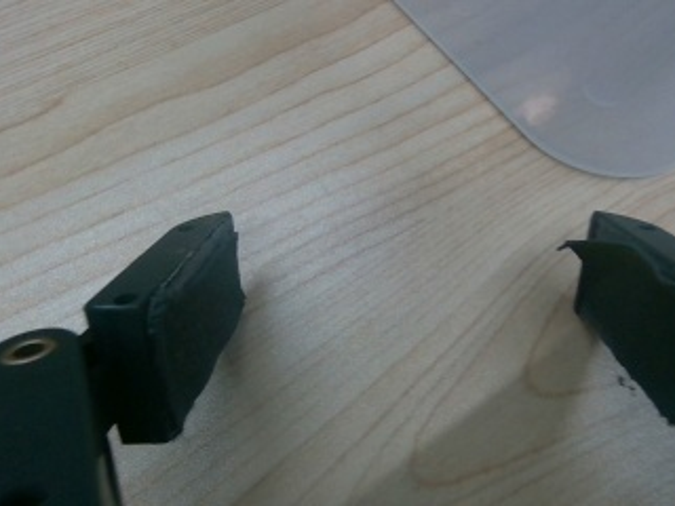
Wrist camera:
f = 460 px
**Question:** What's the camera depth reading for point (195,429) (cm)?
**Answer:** 9.6 cm

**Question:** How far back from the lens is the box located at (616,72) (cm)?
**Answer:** 12.5 cm

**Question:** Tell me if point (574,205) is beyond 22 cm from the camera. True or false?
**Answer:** false

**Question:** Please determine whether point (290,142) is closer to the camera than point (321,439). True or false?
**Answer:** false

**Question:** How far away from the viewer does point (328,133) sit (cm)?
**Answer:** 12.3 cm

